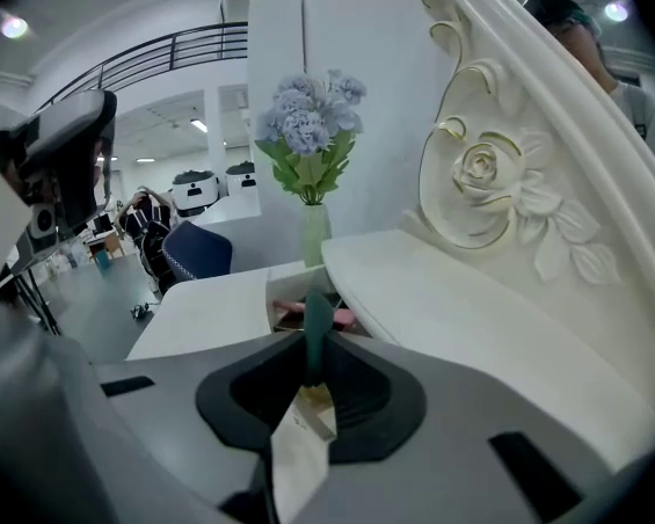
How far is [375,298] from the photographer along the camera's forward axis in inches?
5.30

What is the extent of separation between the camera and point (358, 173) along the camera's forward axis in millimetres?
372

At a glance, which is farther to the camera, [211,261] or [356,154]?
[211,261]

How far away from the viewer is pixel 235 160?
3045 mm

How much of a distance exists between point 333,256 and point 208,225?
0.723m

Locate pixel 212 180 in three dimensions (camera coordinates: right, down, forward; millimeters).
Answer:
(-1346, -939, 1688)

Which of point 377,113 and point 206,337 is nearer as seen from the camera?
point 206,337

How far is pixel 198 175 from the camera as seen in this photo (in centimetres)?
162.1

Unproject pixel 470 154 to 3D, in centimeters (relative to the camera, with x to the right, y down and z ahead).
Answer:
(12.8, -9.1, 11.5)

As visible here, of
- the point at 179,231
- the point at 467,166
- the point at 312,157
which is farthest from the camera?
the point at 179,231

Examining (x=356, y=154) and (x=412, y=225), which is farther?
(x=356, y=154)

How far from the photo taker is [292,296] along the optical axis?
20.4 centimetres

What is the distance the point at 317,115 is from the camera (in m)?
0.133

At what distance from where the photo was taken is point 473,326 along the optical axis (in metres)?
0.100

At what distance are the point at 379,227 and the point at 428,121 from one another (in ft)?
0.715

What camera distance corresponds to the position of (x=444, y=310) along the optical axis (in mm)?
117

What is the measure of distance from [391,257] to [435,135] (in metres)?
0.145

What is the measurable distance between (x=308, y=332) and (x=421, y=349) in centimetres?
6.8

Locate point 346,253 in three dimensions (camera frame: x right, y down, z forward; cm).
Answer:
(2.1, -1.0, 19.8)

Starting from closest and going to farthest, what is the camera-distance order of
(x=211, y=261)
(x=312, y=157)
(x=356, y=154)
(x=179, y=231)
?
(x=312, y=157) < (x=356, y=154) < (x=179, y=231) < (x=211, y=261)

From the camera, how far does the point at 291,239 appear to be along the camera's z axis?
0.867m

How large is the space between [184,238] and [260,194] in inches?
14.34

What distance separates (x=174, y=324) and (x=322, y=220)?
28.5 centimetres
